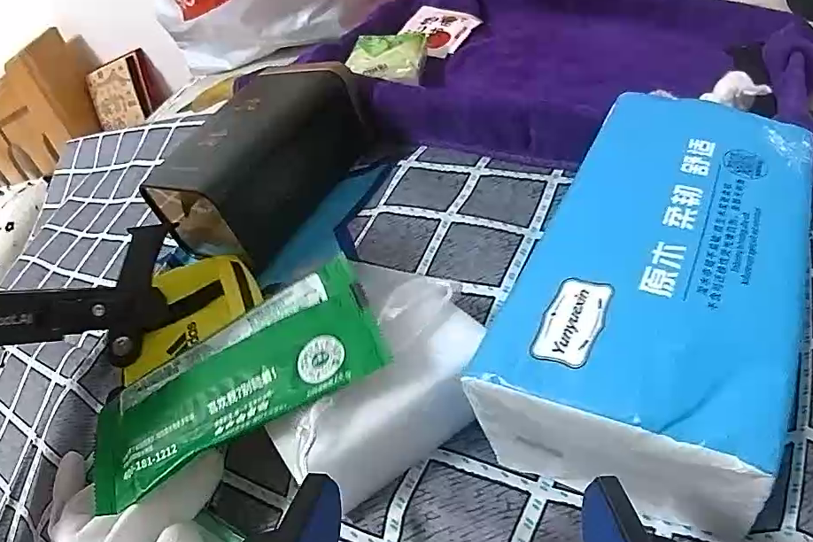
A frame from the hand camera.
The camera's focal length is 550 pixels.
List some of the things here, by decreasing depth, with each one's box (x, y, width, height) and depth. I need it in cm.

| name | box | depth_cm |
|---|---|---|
| green snack packet | [345, 33, 83, 53] | 33.8 |
| green snack packet | [93, 256, 298, 259] | 17.6 |
| white plastic bag | [267, 264, 217, 247] | 16.7 |

